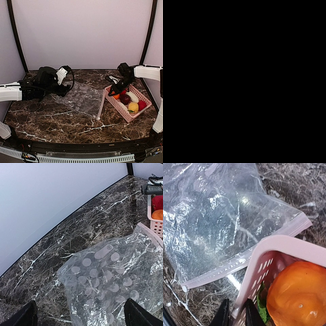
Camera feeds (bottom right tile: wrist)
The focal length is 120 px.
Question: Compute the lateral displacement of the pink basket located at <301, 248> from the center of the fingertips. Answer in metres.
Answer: 0.036 metres right

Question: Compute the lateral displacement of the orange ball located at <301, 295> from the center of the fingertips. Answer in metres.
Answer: 0.051 metres right

